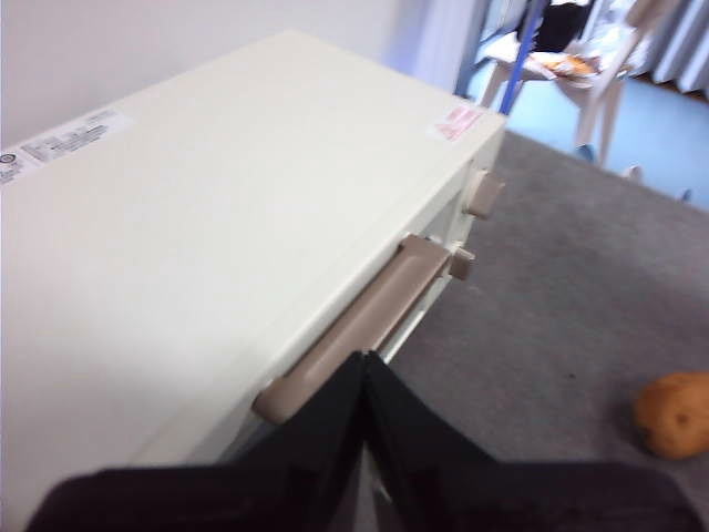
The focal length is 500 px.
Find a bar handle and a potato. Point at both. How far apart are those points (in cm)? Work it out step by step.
Bar handle: at (366, 326), depth ≈ 23.6 cm
Potato: at (672, 403), depth ≈ 38.9 cm
Gap in the image plane ≈ 25.0 cm
Depth gap = 38.9 − 23.6 = 15.3 cm
Straight-line distance = √(gap in the image plane² + depth gap²) = √(25.0² + 15.3²) = 29.3 cm
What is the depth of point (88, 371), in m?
0.191
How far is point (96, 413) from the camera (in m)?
0.180
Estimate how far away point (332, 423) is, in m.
0.092
